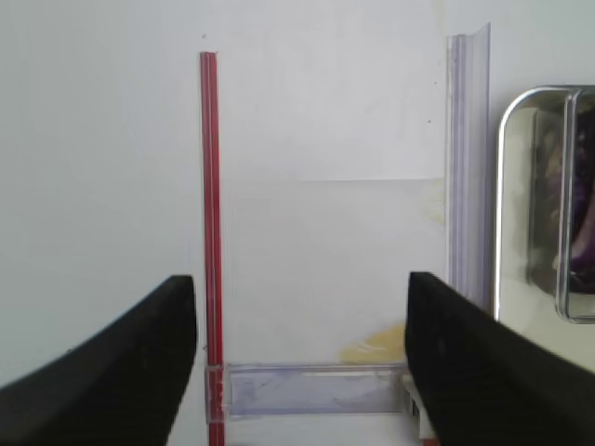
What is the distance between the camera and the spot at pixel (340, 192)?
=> 0.306 meters.
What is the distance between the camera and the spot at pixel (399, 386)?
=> 0.319 meters.
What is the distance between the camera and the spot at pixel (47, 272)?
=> 0.309 meters.
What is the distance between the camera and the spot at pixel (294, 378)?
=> 0.318 meters.
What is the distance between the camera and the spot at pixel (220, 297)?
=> 0.312 meters.
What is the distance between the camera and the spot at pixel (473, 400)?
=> 0.081 meters.
